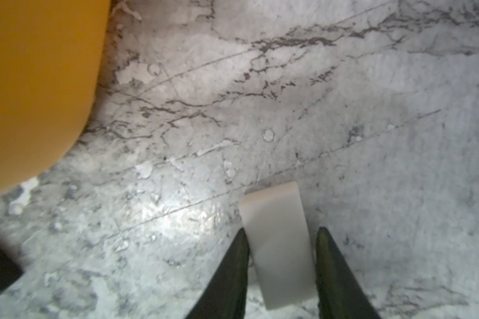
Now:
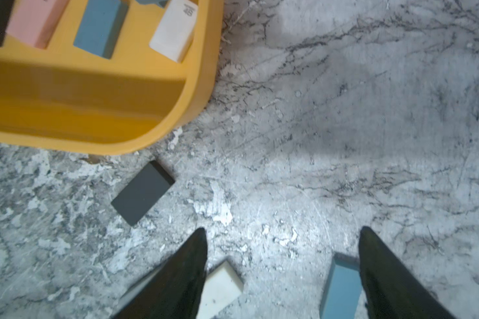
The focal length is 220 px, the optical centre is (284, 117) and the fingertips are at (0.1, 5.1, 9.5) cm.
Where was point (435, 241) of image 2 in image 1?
out of view
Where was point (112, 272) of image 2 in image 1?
out of view
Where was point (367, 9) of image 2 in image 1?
out of view
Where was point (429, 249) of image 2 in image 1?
out of view
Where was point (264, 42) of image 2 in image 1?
[209, 25]
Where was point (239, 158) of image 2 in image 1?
[148, 242]
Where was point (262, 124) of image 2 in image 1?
[196, 184]
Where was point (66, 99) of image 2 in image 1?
out of view
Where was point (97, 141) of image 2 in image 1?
out of view
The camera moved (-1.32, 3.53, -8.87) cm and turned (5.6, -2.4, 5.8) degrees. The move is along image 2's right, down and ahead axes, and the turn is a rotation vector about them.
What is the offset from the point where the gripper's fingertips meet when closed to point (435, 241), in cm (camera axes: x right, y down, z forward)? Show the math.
Match in image 1: out of view, so can't triangulate
Estimated depth ≈ 18.1 cm
Right of the camera ≈ 12.5 cm
Down from the camera ≈ 9.6 cm
From the fingertips = (right, down, depth) - fingertips = (12.5, 9.6, 18.1) - (0.1, 5.1, 9.5) = (12.4, 4.5, 8.6) cm
If I closed now, would that point be between the fingertips? no
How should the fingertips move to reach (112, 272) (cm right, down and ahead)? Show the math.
Match in image 1: out of view, so can't triangulate
Estimated depth ≈ 18.3 cm
Right of the camera ≈ -14.3 cm
Down from the camera ≈ 12.1 cm
From the fingertips = (right, down, depth) - fingertips = (-14.3, 12.1, 18.3) - (0.1, 5.1, 9.5) = (-14.4, 7.0, 8.8) cm
If I closed now, would that point be between the fingertips? no
